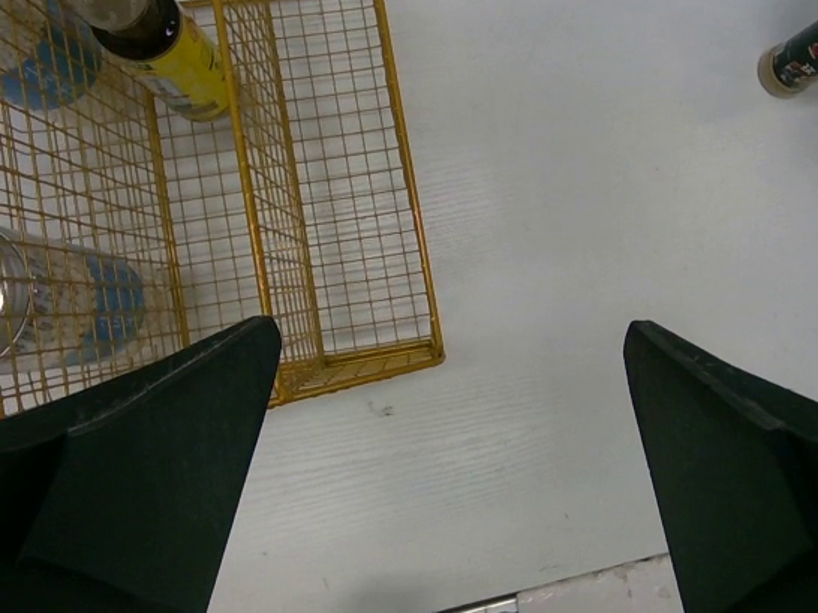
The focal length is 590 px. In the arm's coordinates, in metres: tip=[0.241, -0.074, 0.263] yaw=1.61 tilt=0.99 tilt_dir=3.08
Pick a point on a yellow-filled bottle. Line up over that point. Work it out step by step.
Yellow-filled bottle: pixel (143, 20)
Spot straight below the gripper: (412, 325)
Gap right in the picture ≈ -0.116 m
Gap up in the picture ≈ 0.123 m
Picture right, in the arm's axes = (cos(yaw), sin(yaw)) = (cos(1.61), sin(1.61)) = (-0.039, 0.999)
Picture up, in the arm's axes = (-sin(yaw), cos(yaw)) = (-0.999, -0.039)
Move = gap right * picture right + gap up * picture up = -0.116 * (-0.039, 0.999) + 0.123 * (-0.999, -0.039) = (-0.118, -0.121) m
Goal = tip + move = (0.241, -0.074) + (-0.118, -0.121) = (0.123, -0.195) m
Distance to move = sqrt((-0.118)^2 + (-0.121)^2) = 0.169 m
Already lined up (within 0.02 m)? 0.169 >= 0.02, so no
